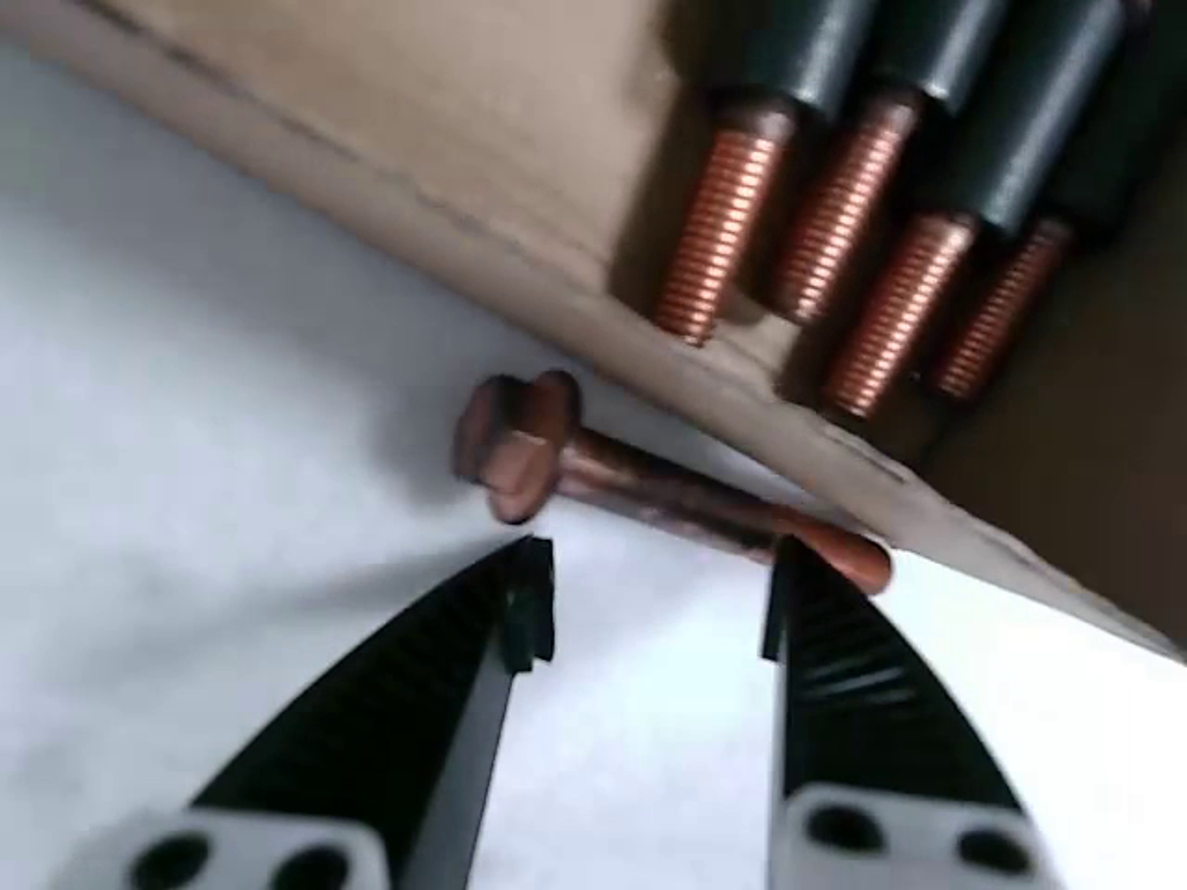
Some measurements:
Q: Length of the copper hex-head bolt near (924,264)?
A: 0.007m
B: 0.016m
C: 0.035m
A: C: 0.035m
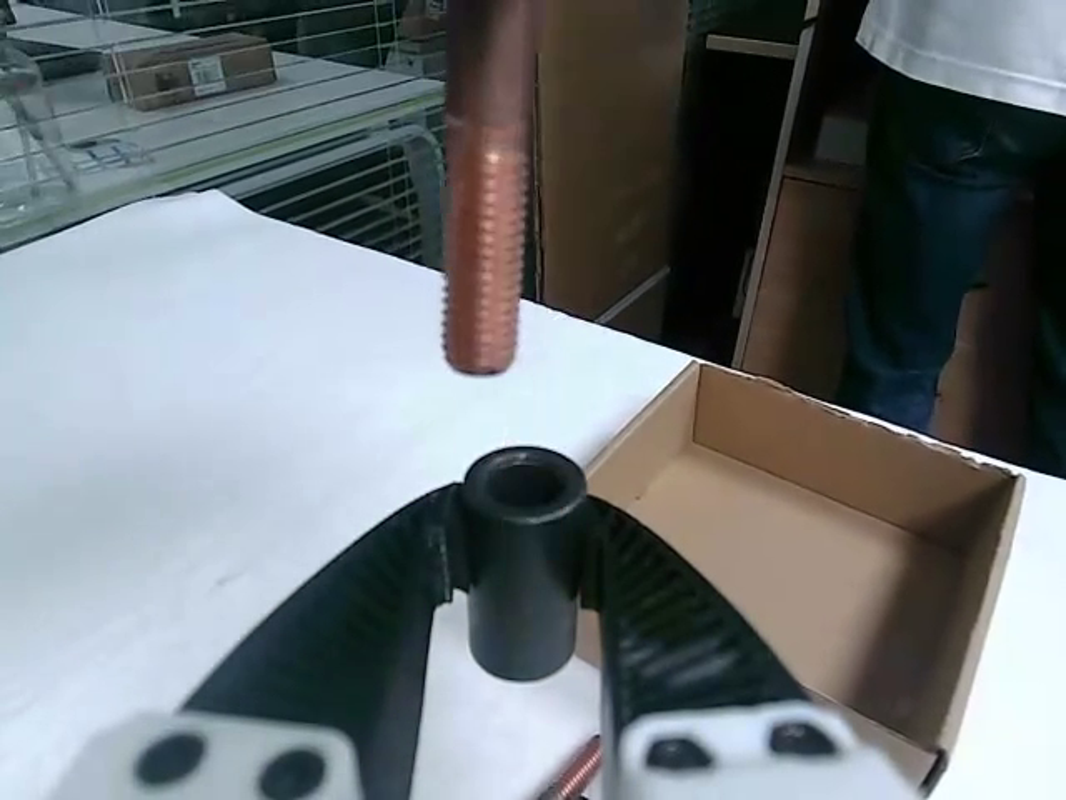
Q: Length of the matte black cylindrical sleeve?
A: 0.042m
B: 0.080m
C: 0.154m
A: A: 0.042m
